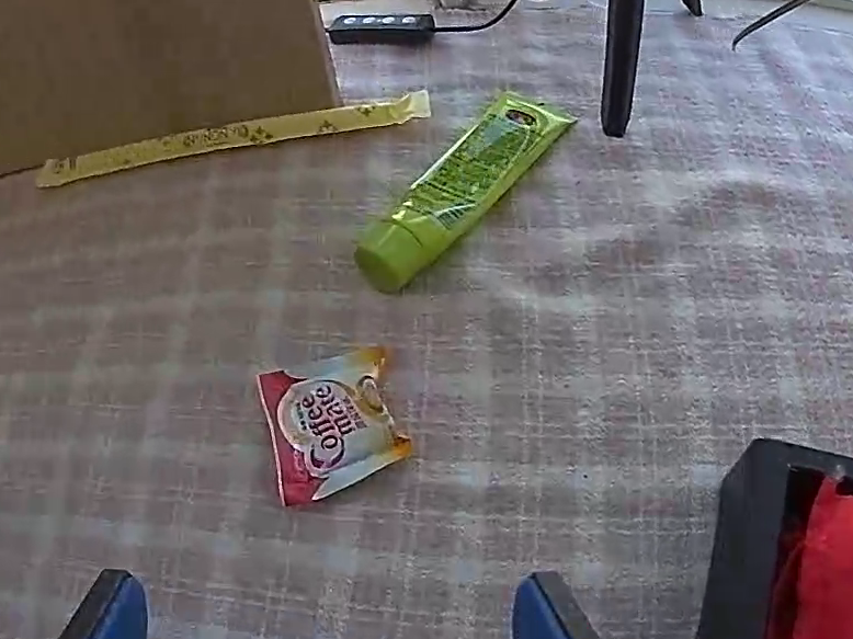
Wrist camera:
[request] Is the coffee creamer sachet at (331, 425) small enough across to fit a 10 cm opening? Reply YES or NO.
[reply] YES
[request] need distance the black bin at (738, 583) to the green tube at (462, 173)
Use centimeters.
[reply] 22.7 cm
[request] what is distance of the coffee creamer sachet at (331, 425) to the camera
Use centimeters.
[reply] 28.4 cm
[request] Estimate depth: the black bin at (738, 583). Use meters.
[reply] 0.180 m
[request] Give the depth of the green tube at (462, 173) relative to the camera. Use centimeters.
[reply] 31.5 cm
